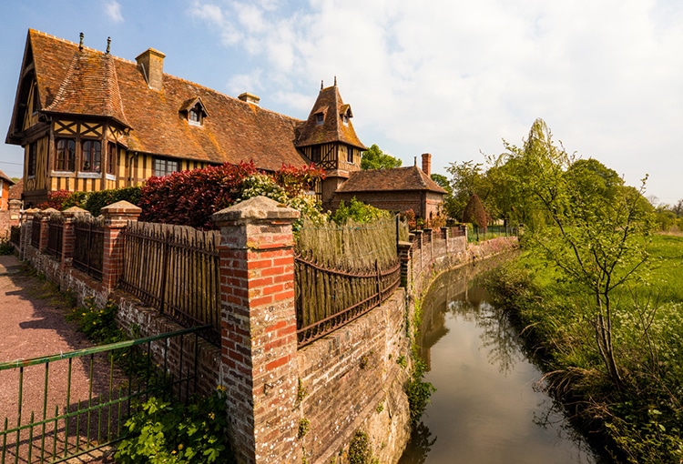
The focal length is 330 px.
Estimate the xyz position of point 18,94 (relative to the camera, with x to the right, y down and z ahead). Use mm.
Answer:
(-18085, -7729, 18312)

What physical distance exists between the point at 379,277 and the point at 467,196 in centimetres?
3949

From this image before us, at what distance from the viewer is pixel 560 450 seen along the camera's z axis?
238 inches

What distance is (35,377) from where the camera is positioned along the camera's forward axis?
14.4 feet

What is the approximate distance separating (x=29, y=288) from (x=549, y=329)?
576 inches

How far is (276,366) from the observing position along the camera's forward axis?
3.17 metres

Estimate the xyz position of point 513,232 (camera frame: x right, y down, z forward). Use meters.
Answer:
(17.31, 0.05, 32.97)

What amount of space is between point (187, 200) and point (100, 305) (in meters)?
2.67

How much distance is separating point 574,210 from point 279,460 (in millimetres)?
6907

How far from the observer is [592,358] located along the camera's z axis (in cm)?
716

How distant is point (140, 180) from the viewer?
1645cm

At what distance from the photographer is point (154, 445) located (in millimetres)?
2963

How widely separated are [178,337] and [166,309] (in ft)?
3.23

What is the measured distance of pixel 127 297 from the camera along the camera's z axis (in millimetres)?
5836

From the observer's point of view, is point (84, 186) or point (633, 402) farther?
point (84, 186)

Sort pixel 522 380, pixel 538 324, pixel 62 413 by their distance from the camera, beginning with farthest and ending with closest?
pixel 538 324 > pixel 522 380 > pixel 62 413

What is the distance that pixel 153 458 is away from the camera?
112 inches

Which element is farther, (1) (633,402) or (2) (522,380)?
(2) (522,380)

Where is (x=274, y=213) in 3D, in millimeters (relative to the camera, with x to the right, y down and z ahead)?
(-632, -176, 3086)

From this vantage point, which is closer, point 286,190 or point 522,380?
point 286,190

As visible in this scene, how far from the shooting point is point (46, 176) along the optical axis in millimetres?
14906

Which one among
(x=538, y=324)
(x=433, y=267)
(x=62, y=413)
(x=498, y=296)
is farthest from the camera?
(x=433, y=267)

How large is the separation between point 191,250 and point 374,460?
13.1 feet
